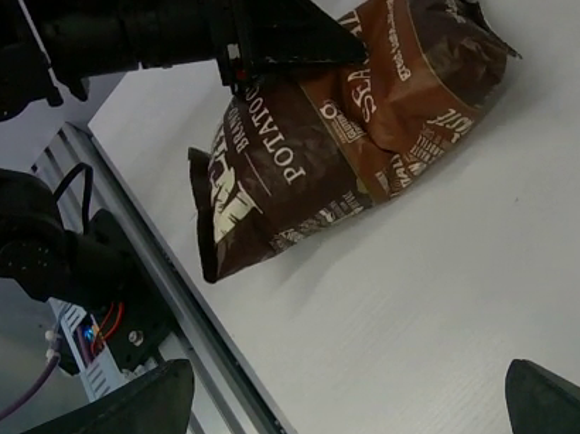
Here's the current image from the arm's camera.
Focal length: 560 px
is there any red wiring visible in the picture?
yes, there's a red wire near the lower left.
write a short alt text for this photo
a robot arm reaches over a brown snack packet lying on a white tabletop.
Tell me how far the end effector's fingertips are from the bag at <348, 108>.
25.8 cm in a straight line.
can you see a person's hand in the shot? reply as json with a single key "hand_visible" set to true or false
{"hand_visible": false}
